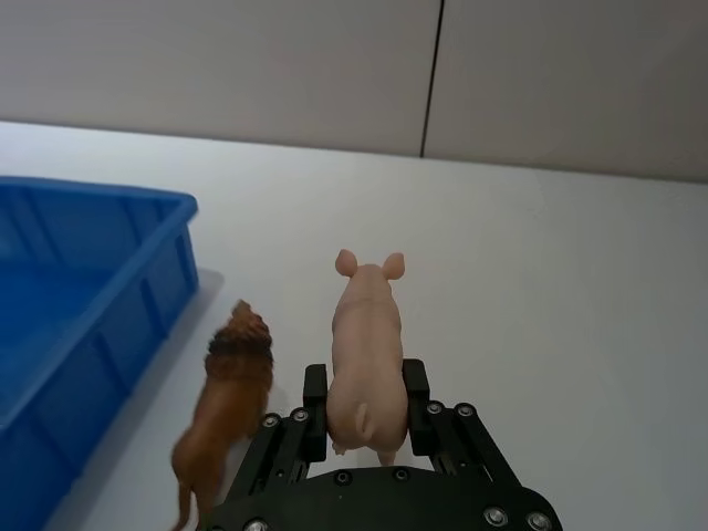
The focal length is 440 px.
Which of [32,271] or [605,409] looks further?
[32,271]

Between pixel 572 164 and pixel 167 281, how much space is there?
47.7 cm

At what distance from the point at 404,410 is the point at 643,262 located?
0.339 meters

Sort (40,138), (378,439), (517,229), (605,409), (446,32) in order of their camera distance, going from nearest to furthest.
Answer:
(378,439)
(605,409)
(517,229)
(446,32)
(40,138)

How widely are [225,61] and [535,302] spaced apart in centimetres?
42.0

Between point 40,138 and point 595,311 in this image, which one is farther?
point 40,138

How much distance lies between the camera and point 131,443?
234mm

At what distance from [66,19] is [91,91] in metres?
0.078

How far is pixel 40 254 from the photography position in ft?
1.107

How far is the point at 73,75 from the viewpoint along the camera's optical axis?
520 mm

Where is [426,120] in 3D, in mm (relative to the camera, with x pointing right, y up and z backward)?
(88, 173, -516)

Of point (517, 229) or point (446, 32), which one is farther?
point (446, 32)

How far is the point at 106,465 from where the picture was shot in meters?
0.224

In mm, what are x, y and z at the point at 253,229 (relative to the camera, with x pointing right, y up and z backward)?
(-90, 34, -400)

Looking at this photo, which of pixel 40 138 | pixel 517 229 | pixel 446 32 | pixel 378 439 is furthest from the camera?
pixel 40 138

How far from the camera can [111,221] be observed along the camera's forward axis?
31.4cm

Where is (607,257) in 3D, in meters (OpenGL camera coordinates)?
(0.230, 0.008, -0.390)

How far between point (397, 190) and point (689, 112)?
0.329 metres

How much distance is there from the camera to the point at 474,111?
0.501m

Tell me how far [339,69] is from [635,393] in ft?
1.374

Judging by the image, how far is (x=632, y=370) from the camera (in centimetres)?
28.9

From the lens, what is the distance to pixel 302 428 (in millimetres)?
141

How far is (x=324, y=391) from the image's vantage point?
157mm
